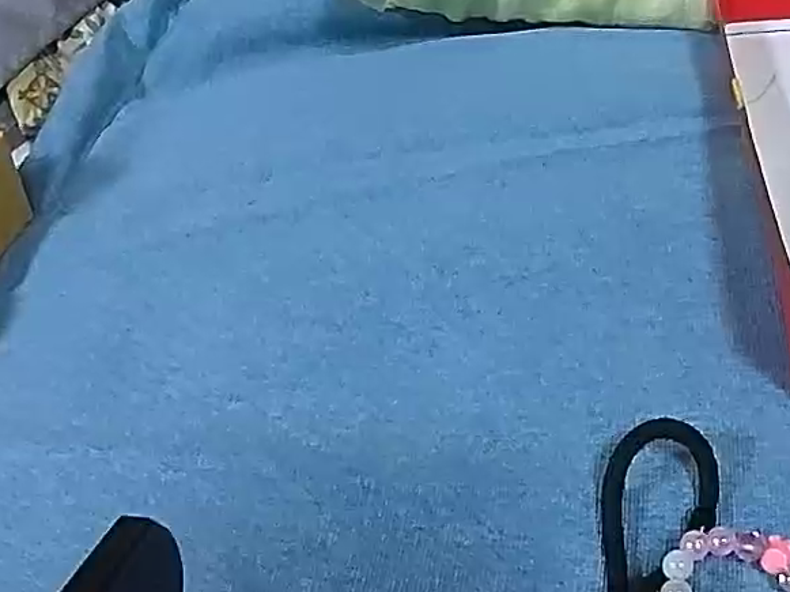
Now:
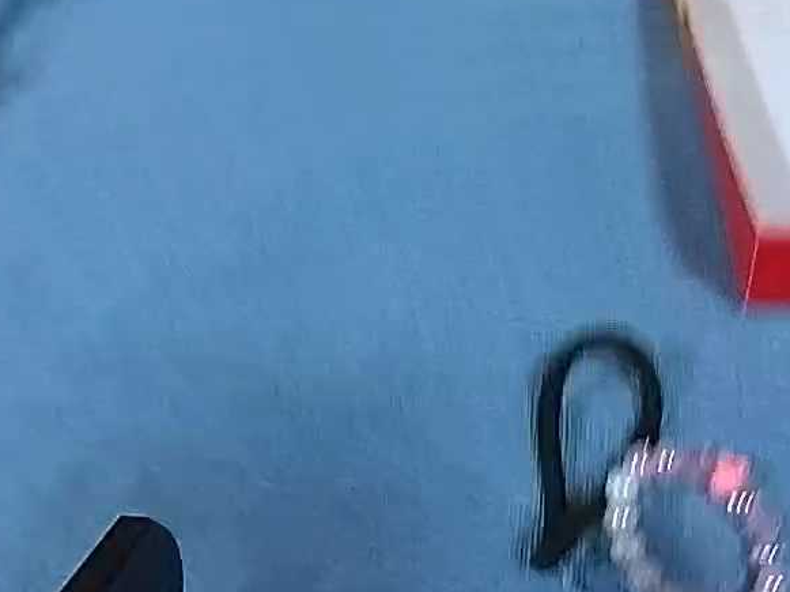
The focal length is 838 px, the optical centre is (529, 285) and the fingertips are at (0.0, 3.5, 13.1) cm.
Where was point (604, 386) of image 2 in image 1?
[664, 474]
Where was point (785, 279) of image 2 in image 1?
out of view
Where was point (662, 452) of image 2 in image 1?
[718, 533]
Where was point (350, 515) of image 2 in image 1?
[423, 591]
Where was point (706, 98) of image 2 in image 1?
[764, 189]
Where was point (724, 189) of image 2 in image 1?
[780, 277]
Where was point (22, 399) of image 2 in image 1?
[113, 478]
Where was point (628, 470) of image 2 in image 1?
[685, 550]
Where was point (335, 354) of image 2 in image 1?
[411, 441]
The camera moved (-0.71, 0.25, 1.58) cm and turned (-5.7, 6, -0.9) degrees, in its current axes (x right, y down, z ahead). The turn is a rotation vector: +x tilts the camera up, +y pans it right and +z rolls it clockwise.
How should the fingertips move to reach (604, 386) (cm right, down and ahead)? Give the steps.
In image 1: (664, 474)
Lens distortion: too large to triangulate
Estimated depth ≈ 23.2 cm
Right of the camera = (x − centre x) × depth ÷ focal length = (604 − 529) × 23.2 ÷ 838 = 2.1 cm
Down from the camera = (y − centre y) × depth ÷ focal length = (386 − 285) × 23.2 ÷ 838 = 2.8 cm
From the fingertips = (right, down, depth) − fingertips = (2.1, 2.8, 23.2) − (0.0, 3.5, 13.1) = (2.1, -0.7, 10.1) cm
Between the fingers? no
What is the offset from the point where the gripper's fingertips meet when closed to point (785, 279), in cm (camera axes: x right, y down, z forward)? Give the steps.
In image 1: out of view, so can't triangulate
Estimated depth ≈ 23.6 cm
Right of the camera ≈ 7.4 cm
Down from the camera ≈ -0.2 cm
From the fingertips = (right, down, depth) − fingertips = (7.4, -0.2, 23.6) − (0.0, 3.5, 13.1) = (7.4, -3.7, 10.5) cm
Between the fingers? no
